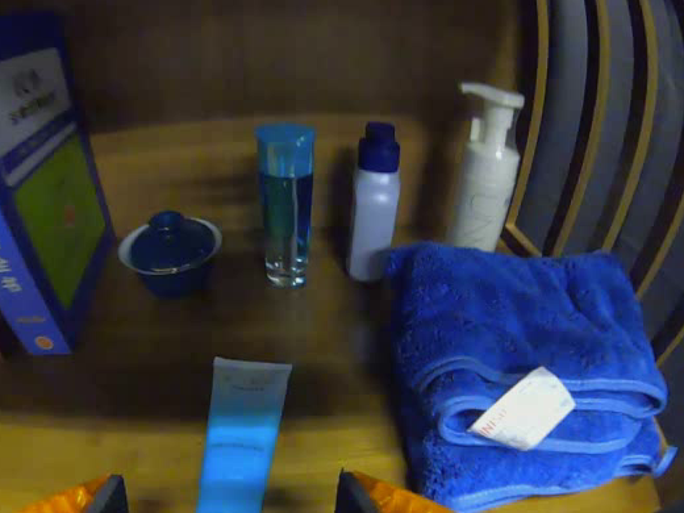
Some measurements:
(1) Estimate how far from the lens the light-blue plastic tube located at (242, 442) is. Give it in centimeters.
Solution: From the viewpoint of this photo, the light-blue plastic tube located at (242, 442) is 17.0 centimeters away.
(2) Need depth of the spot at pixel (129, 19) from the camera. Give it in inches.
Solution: The distance from the camera to the spot at pixel (129, 19) is 10.5 inches.
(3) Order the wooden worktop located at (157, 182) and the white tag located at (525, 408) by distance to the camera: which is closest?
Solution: Looking at the wooden worktop located at (157, 182) and the white tag located at (525, 408), the camera sits closer to the white tag.
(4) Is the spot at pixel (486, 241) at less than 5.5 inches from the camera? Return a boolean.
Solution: False
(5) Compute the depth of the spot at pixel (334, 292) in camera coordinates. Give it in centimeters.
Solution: The spot at pixel (334, 292) is at a depth of 29.1 centimeters.
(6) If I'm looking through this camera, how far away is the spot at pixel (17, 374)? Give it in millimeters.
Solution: Seen from the camera, the spot at pixel (17, 374) lies at a depth of 198 millimeters.
